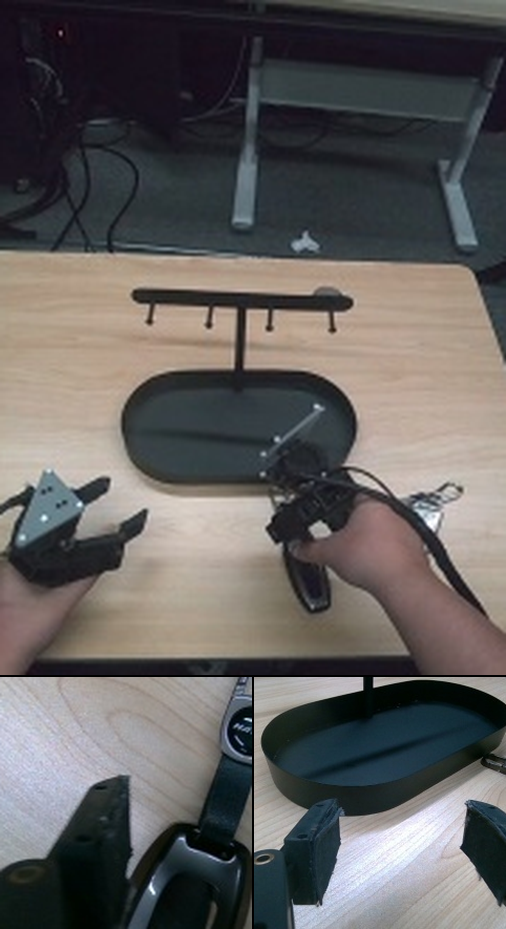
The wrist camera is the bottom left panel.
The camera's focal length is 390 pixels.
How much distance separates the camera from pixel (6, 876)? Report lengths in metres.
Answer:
0.072 metres
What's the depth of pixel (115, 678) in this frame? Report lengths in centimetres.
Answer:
13.4 centimetres
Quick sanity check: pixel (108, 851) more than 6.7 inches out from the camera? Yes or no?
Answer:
no
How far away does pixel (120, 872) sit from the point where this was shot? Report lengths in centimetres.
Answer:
8.8 centimetres
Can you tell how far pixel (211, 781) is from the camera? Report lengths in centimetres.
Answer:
13.2 centimetres
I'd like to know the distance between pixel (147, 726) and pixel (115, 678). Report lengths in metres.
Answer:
0.020 metres
